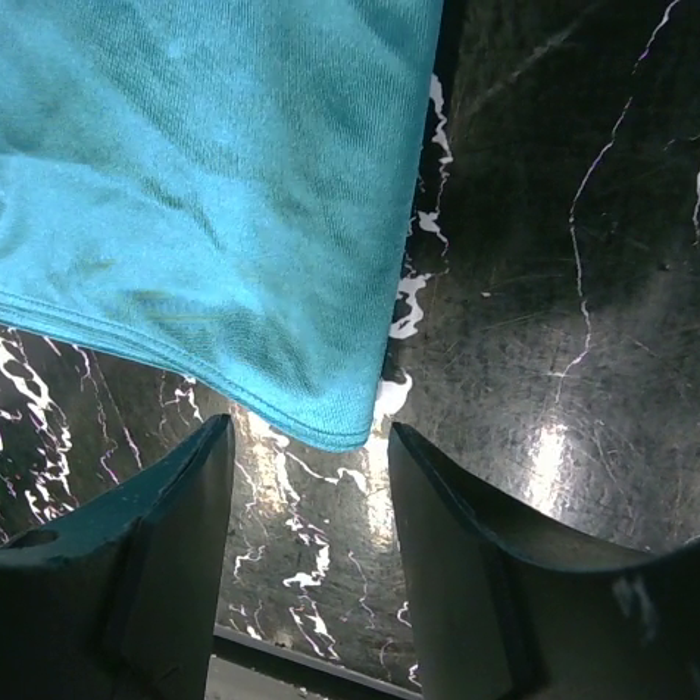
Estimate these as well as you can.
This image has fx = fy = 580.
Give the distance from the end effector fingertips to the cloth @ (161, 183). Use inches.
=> 3.2 inches in a straight line.
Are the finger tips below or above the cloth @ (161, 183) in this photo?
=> In the photo, the finger tips are below the cloth @ (161, 183).
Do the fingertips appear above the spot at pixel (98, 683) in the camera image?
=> Yes.
